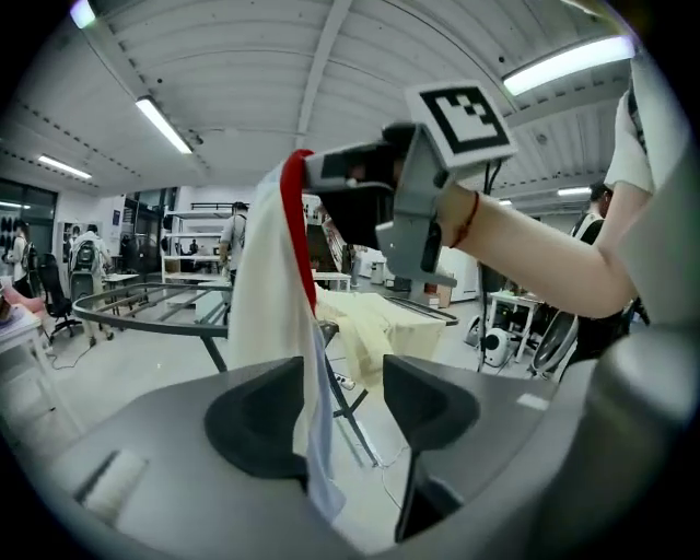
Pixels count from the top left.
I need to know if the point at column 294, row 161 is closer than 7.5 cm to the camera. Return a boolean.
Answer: False
